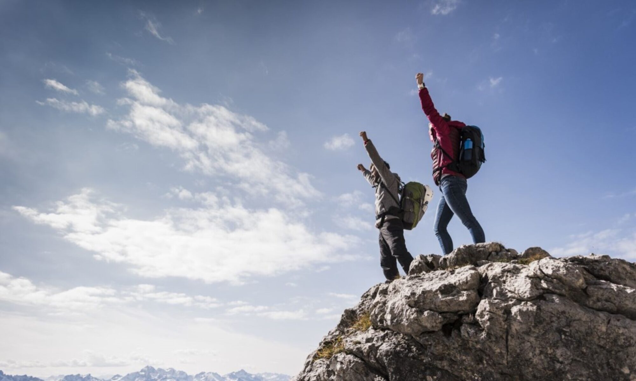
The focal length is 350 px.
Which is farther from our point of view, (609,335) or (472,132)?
(472,132)

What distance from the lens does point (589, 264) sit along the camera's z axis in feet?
21.9

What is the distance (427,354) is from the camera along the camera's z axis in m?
7.00

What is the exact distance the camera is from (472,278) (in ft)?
22.6

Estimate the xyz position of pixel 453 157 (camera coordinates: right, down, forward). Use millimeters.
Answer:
(3366, -823, 8594)

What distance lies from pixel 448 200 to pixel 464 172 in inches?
32.1

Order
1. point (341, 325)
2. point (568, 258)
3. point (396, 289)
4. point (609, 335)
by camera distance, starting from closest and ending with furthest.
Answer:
point (609, 335), point (568, 258), point (396, 289), point (341, 325)

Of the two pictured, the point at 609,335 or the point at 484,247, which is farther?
the point at 484,247

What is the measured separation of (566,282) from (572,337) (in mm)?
912

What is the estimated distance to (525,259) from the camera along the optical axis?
23.8 feet

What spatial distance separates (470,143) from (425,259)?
307 cm

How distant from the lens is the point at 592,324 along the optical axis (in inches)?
228

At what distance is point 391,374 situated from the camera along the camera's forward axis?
23.7 feet

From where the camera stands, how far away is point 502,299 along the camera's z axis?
6398 millimetres

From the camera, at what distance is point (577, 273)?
6.22 m

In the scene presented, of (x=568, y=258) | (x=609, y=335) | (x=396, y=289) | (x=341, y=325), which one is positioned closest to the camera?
(x=609, y=335)

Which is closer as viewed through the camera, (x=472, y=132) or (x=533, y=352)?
(x=533, y=352)

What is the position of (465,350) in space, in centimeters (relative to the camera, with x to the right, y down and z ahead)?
(281, 305, 661)

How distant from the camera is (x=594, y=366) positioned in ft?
18.5

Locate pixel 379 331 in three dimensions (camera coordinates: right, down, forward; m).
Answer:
(1.43, 3.29, 8.09)

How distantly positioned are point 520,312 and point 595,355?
3.96ft

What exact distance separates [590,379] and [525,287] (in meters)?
1.59

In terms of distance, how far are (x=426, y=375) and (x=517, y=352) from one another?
1775 millimetres
